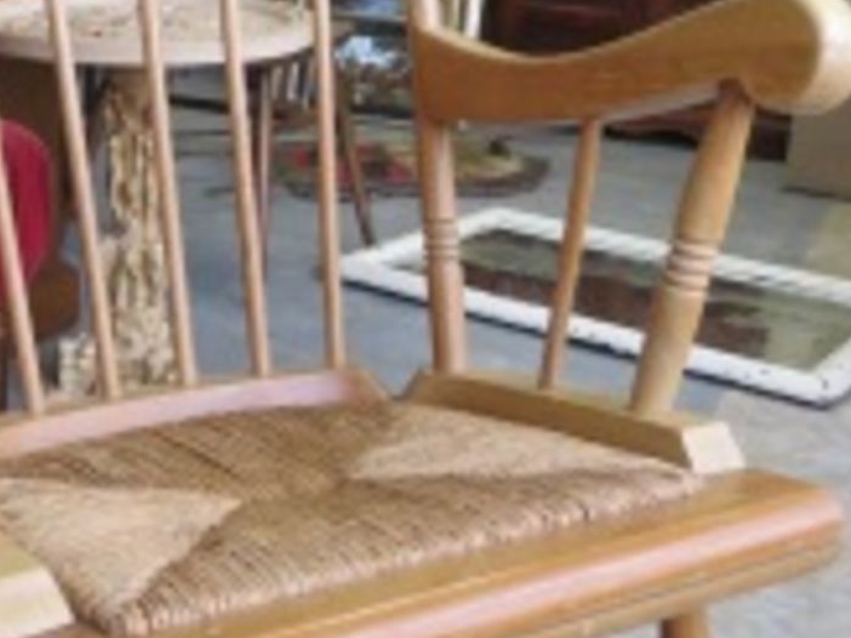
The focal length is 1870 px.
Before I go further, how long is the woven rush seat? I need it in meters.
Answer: 0.389
